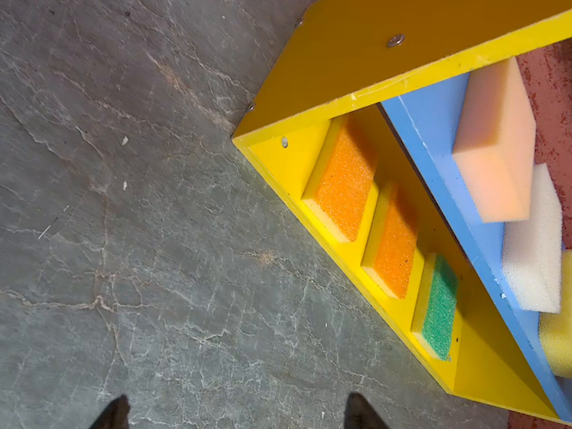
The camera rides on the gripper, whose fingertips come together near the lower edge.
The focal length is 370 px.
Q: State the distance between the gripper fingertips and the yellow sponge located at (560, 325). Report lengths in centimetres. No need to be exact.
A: 43
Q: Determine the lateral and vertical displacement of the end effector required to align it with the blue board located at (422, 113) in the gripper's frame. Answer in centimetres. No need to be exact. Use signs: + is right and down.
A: 12, -3
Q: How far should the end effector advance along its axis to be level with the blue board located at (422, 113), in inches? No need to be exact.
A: 7
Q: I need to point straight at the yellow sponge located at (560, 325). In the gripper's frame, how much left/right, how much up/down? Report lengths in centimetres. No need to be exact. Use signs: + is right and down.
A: 33, 18
